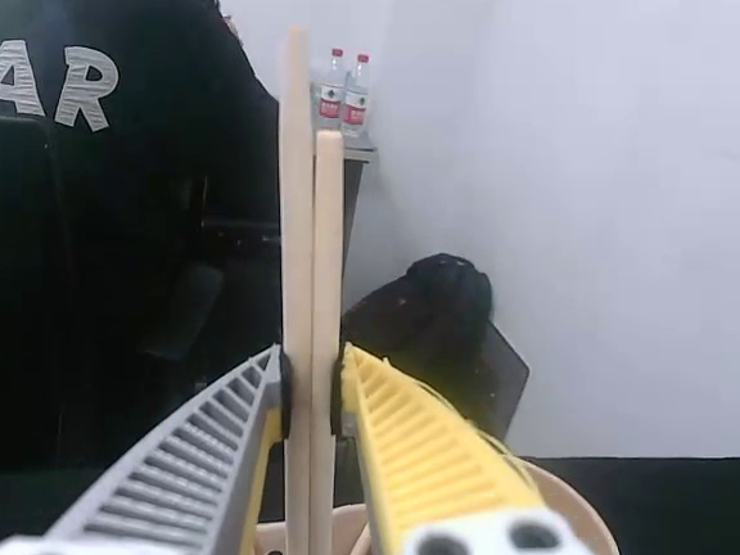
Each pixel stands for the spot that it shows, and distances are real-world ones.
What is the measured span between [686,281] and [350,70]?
1.19 meters

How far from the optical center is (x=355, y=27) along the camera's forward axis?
5.341ft

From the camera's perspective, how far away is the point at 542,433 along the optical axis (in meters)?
1.06

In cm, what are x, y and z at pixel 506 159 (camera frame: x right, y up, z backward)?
(27.1, 23.3, -114.7)

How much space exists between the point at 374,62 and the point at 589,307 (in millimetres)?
1066

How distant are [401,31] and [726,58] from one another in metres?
1.08

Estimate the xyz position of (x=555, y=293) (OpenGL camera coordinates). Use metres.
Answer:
(0.324, -0.028, -1.013)

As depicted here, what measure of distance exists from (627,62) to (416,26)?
2.670ft

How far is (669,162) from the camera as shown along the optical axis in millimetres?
770

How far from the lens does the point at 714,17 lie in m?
0.69

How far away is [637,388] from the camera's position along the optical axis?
84.0 cm

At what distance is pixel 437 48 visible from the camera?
4.665 ft

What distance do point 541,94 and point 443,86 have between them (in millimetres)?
403

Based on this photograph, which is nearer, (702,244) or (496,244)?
(702,244)

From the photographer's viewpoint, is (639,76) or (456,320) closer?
(639,76)

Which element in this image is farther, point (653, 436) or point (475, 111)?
point (475, 111)

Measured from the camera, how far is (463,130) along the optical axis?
1.31 metres

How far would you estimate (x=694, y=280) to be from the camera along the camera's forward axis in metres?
0.74

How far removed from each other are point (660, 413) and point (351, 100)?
4.008ft

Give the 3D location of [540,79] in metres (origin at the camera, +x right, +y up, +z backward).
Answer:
(0.305, 0.356, -1.038)

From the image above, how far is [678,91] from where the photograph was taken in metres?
0.75
